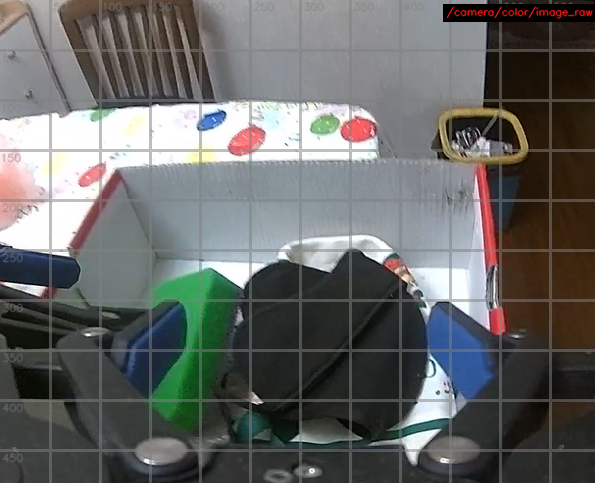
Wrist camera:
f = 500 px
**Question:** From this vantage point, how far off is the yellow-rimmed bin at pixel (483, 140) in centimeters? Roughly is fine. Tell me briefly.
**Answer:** 121 cm from the camera.

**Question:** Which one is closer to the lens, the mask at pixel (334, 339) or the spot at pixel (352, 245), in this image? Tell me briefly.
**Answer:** The mask at pixel (334, 339) sits closer.

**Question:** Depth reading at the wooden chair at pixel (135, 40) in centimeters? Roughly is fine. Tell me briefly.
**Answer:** It's roughly 120 cm from the lens.

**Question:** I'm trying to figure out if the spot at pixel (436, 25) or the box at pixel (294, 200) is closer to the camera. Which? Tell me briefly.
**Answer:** Pretty sure it's the box at pixel (294, 200).

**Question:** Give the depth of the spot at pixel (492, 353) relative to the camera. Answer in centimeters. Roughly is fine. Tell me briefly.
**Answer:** Somewhere near 11 cm.

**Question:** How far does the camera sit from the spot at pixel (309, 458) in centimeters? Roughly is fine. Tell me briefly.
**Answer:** About 6 cm.

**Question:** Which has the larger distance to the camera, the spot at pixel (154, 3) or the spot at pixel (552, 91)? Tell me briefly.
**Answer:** The spot at pixel (552, 91).

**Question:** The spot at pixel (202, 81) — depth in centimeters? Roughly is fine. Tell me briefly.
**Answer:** Roughly 118 cm.

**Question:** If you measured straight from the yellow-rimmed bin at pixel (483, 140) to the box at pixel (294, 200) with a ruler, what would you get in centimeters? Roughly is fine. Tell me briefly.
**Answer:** Best guess: 102 cm.

